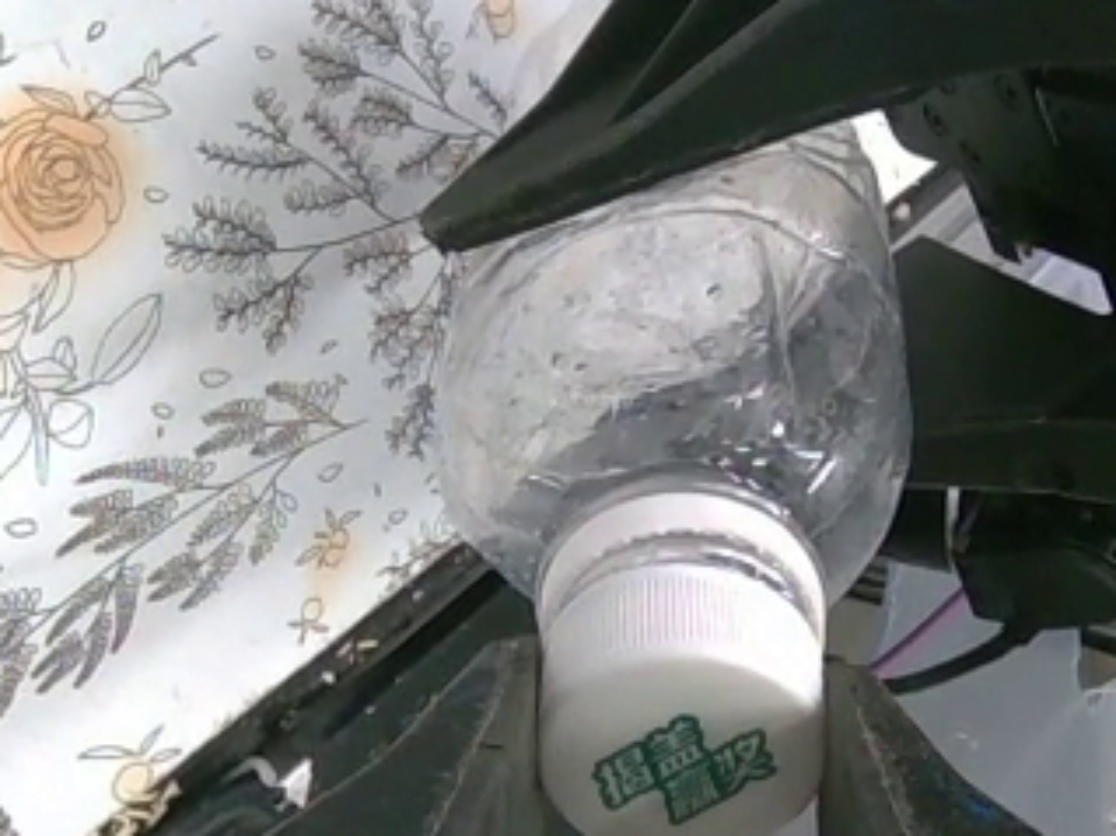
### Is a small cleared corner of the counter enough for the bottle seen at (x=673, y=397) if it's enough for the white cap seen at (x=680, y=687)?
no

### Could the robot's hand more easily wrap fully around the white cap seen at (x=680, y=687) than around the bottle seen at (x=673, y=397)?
yes

